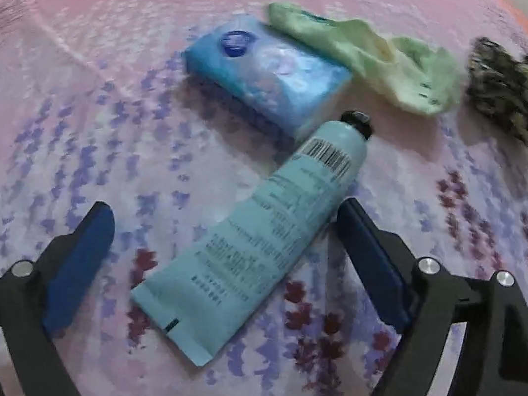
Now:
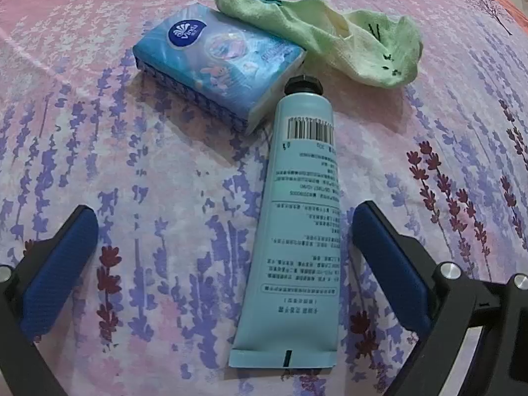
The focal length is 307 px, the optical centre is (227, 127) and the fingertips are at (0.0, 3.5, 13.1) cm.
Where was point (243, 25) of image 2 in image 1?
[293, 41]
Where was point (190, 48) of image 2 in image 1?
[241, 60]
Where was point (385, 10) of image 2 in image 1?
[425, 37]
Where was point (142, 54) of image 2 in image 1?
[191, 60]
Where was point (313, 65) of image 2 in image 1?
[356, 87]
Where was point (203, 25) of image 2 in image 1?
[254, 38]
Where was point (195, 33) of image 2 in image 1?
[246, 45]
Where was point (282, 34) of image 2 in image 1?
[330, 54]
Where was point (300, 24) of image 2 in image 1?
[348, 45]
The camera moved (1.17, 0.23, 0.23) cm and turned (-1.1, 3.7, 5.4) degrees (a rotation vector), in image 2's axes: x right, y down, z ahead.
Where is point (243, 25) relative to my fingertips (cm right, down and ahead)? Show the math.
Same point in image 1: (293, 41)
Lens distortion: too large to triangulate
Depth by eye ≈ 15.0 cm
Right of the camera ≈ 0.8 cm
Down from the camera ≈ -5.2 cm
From the fingertips = (right, down, depth) − fingertips = (0.8, -5.2, 15.0) − (0.0, 3.5, 13.1) = (0.8, -8.7, 1.9) cm
If I closed now, would that point be between the fingertips? no
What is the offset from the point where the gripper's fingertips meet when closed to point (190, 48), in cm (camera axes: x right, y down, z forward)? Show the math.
Same point in image 1: (241, 60)
Lens distortion: small
Without the rotation = (241, 60) rotated by (1.1, -3.7, -5.4) degrees = (215, 54)
Parallax in x = 215 − 190 = 25 px
Pixels from centre = 215 − 227 = -12 px
Depth = (focal length × move right − pixels from centre × move ahead) ÷ parallax = (307 × 1.17 − (-12) × 0.23) ÷ 25 = (359.19 − (-2.76)) ÷ 25 = 361.95 ÷ 25 = 14.5 cm
Right of the camera = (x − centre x) × depth ÷ focal length = (190 − 227) × 14.5 ÷ 307 = -1.7 cm
Down from the camera = (y − centre y) × depth ÷ focal length = (48 − 127) × 14.5 ÷ 307 = -3.7 cm
From the fingertips = (right, down, depth) − fingertips = (-1.7, -3.7, 14.5) − (0.0, 3.5, 13.1) = (-1.7, -7.2, 1.4) cm
If I closed now, would that point be between the fingertips? no
